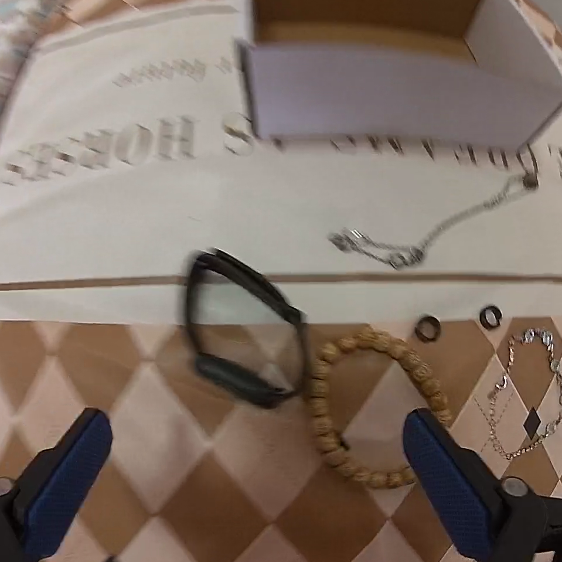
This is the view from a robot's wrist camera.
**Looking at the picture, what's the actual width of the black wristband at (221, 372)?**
0.070 meters

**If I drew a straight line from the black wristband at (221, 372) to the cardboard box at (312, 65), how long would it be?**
0.141 meters

